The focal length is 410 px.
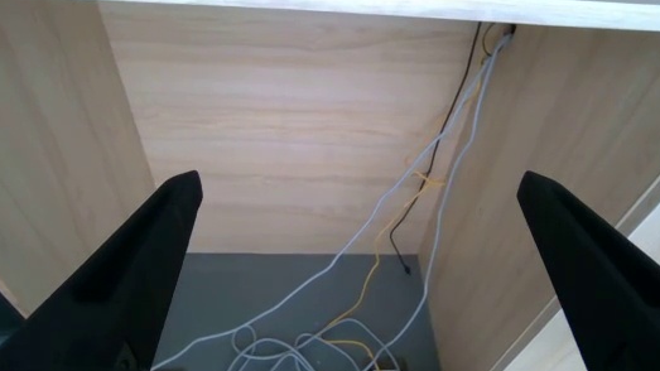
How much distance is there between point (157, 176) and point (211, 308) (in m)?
0.367

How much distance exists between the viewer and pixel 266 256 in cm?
119.9

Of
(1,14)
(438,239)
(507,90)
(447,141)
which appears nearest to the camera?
(1,14)

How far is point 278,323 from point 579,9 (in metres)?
0.970

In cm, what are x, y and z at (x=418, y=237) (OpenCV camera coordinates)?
(24.6, 14.8, 116.5)

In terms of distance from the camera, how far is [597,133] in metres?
0.536

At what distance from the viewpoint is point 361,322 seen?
1085 mm

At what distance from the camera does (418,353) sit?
41.22 inches

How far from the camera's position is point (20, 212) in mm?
551

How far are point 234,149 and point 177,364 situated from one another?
534 millimetres

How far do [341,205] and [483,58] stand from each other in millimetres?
485

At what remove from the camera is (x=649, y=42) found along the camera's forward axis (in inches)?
18.38

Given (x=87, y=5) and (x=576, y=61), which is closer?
(x=576, y=61)

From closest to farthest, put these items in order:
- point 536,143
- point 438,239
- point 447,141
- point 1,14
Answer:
point 1,14 → point 536,143 → point 447,141 → point 438,239

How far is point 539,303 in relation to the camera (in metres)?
0.640

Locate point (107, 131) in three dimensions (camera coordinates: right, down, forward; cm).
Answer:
(-40.6, -9.7, 78.1)

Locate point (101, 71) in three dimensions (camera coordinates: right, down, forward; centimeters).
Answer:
(-40.1, -20.0, 75.3)

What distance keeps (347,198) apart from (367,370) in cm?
42.2

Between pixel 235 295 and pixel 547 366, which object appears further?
pixel 235 295

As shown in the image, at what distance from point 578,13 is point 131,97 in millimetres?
807

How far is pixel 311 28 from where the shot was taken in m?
0.779

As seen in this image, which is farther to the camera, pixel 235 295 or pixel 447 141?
pixel 235 295

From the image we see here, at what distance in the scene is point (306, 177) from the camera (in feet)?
3.353
